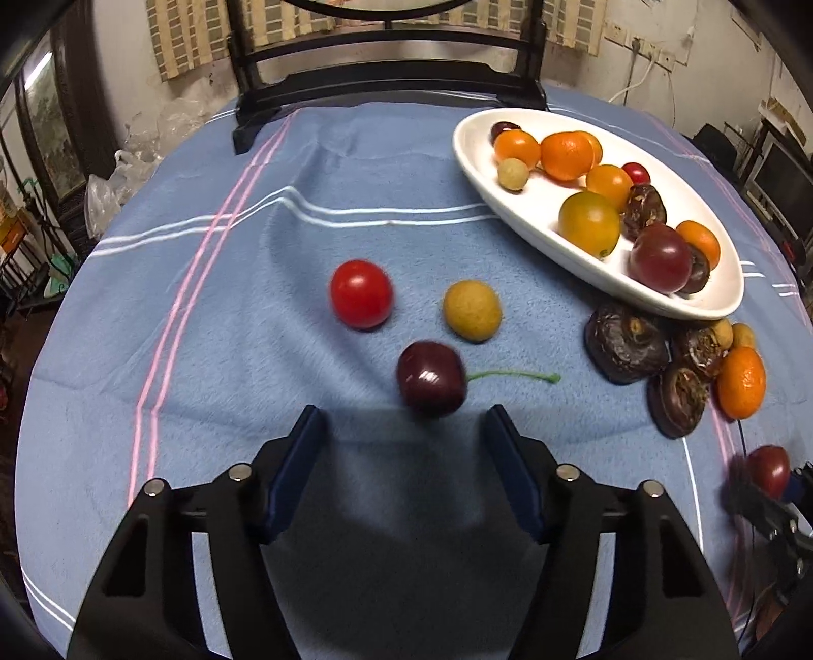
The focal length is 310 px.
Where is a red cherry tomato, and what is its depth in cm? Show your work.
Position in the image: (360, 285)
Edge pixels: (350, 260), (372, 327)
Size in the image = sqrt((372 - 350)**2 + (327 - 260)**2) = 71 px
Physical size ~ 3.0 cm
Depth = focal length * physical size / size in the image = 310 * 3.0 / 71 = 13.1 cm
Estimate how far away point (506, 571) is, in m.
0.086
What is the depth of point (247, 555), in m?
0.045
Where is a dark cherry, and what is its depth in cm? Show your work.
Position in the image: (430, 372)
Edge pixels: (422, 340), (441, 416)
Size in the image = sqrt((441 - 422)**2 + (416 - 340)**2) = 78 px
Physical size ~ 2.9 cm
Depth = focal length * physical size / size in the image = 310 * 2.9 / 78 = 11.5 cm
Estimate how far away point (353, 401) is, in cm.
12.0
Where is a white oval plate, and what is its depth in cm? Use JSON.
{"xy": [605, 275], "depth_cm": 11.6}
